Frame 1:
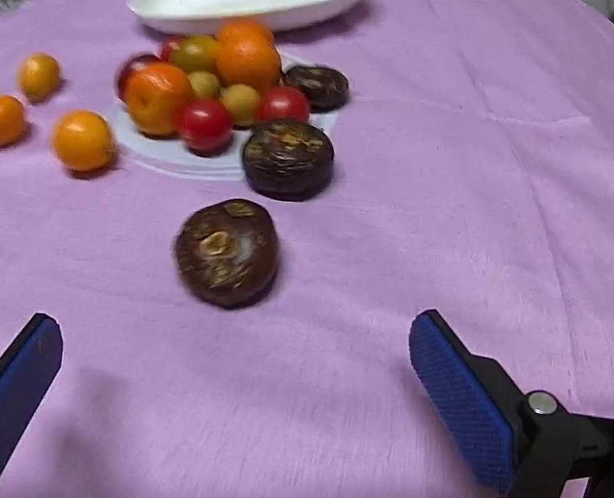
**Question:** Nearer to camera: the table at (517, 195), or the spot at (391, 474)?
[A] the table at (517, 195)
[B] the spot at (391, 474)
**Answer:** [B] the spot at (391, 474)

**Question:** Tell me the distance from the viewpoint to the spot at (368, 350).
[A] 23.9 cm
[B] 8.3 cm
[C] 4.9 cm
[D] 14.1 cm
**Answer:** [D] 14.1 cm

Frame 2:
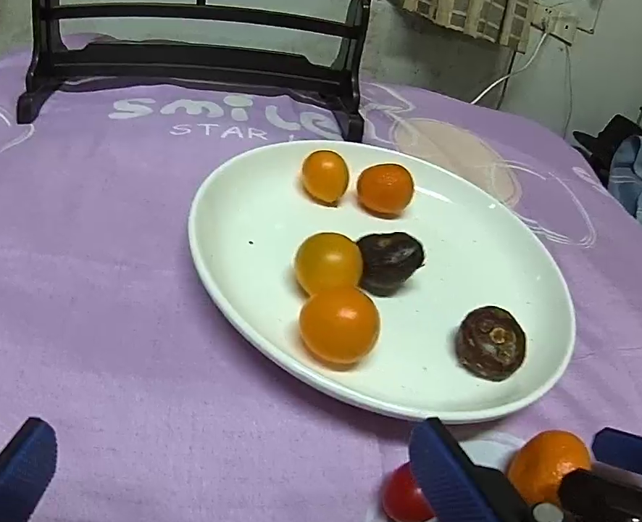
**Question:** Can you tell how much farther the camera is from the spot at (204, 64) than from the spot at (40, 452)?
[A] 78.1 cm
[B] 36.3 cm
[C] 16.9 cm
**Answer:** [B] 36.3 cm

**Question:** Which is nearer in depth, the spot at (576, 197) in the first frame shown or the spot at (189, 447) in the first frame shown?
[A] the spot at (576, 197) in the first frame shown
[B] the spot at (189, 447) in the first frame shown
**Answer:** [B] the spot at (189, 447) in the first frame shown

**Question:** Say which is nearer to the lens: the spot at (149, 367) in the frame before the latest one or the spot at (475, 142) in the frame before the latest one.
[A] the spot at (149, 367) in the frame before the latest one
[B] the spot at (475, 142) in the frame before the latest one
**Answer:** [A] the spot at (149, 367) in the frame before the latest one

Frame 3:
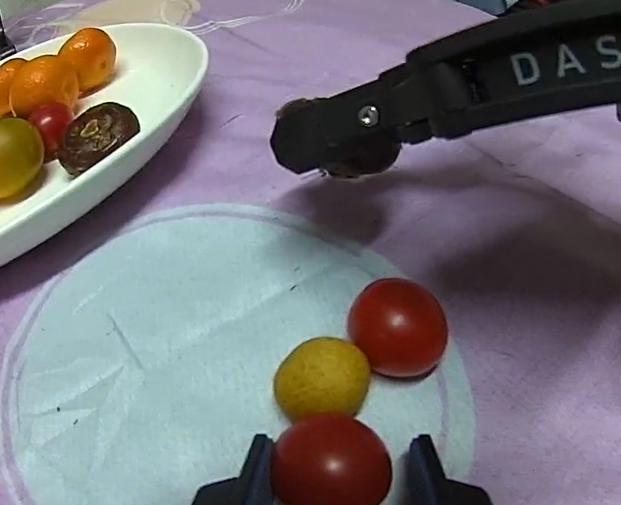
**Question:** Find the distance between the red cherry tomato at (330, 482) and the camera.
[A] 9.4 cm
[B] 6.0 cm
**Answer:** [A] 9.4 cm

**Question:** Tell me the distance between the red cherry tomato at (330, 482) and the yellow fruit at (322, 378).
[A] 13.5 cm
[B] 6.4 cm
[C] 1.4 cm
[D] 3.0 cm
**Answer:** [D] 3.0 cm

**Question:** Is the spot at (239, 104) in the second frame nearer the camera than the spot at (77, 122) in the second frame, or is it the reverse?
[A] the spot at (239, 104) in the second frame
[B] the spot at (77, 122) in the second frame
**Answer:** [B] the spot at (77, 122) in the second frame

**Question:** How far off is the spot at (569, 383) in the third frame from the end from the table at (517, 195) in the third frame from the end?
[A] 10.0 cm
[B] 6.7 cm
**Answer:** [A] 10.0 cm

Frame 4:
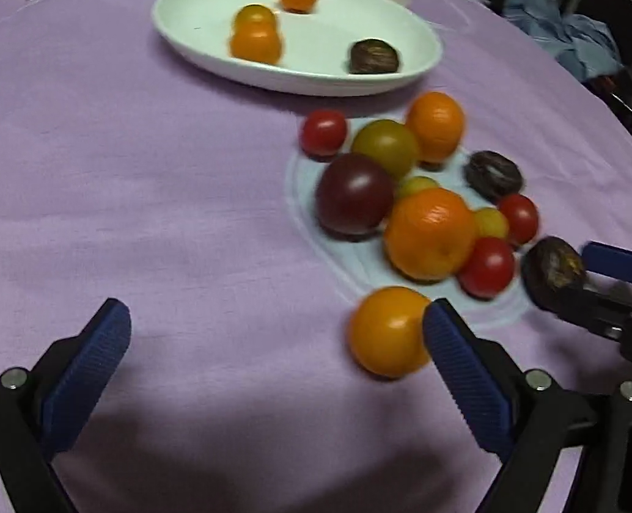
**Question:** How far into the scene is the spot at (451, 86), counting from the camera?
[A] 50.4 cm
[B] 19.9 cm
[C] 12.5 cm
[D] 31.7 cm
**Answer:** [D] 31.7 cm

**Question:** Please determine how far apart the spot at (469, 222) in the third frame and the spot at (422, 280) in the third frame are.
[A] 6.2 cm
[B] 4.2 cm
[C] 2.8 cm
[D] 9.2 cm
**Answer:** [B] 4.2 cm

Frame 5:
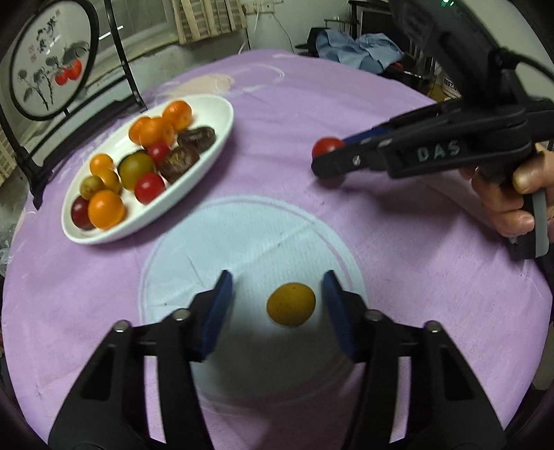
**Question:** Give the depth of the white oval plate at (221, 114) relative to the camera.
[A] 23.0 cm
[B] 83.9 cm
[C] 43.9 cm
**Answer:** [A] 23.0 cm

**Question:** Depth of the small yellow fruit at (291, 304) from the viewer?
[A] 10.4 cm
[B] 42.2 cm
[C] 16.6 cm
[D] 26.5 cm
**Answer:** [A] 10.4 cm

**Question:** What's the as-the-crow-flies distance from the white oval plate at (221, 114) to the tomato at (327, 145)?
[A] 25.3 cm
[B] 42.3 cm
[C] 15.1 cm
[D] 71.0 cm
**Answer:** [C] 15.1 cm

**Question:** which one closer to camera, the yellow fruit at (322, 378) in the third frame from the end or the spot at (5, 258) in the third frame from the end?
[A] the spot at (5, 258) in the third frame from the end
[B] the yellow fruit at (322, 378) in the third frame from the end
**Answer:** [B] the yellow fruit at (322, 378) in the third frame from the end

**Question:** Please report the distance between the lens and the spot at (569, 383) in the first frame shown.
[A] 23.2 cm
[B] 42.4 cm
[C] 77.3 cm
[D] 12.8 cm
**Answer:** [D] 12.8 cm

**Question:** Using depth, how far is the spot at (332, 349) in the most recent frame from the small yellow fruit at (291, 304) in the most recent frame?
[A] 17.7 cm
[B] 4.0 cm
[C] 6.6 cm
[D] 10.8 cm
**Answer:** [B] 4.0 cm

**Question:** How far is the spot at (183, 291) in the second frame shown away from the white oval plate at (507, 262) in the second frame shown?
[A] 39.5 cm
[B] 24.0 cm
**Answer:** [B] 24.0 cm

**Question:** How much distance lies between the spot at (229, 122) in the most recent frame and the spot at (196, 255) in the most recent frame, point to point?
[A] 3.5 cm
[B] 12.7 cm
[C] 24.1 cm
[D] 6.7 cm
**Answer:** [B] 12.7 cm

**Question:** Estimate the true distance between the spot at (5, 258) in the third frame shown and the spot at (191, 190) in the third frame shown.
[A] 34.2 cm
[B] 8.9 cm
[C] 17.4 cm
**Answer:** [B] 8.9 cm

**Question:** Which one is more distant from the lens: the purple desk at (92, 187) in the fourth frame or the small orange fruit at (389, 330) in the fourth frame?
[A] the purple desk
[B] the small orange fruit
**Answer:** [A] the purple desk

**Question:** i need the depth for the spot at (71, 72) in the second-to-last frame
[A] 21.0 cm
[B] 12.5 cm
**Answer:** [A] 21.0 cm

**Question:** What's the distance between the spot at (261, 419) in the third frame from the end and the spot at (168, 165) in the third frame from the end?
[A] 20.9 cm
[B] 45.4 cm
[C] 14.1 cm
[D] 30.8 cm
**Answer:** [C] 14.1 cm

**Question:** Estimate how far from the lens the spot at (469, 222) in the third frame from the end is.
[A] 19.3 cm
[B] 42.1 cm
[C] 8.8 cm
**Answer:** [A] 19.3 cm

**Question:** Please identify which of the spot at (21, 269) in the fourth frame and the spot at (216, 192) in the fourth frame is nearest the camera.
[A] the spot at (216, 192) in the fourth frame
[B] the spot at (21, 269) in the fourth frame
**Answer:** [B] the spot at (21, 269) in the fourth frame

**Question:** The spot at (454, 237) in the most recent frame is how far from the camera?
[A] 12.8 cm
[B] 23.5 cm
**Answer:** [A] 12.8 cm

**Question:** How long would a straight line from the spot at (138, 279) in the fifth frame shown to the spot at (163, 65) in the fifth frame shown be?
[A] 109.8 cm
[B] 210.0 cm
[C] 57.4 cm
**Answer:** [A] 109.8 cm

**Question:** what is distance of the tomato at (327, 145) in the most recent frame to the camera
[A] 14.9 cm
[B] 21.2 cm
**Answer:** [A] 14.9 cm

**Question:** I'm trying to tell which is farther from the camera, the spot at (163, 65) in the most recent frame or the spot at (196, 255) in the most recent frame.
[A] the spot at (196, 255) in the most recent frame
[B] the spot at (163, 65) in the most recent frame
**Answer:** [B] the spot at (163, 65) in the most recent frame

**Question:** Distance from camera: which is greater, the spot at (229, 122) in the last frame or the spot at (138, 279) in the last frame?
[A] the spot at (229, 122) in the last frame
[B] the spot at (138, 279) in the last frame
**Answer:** [A] the spot at (229, 122) in the last frame

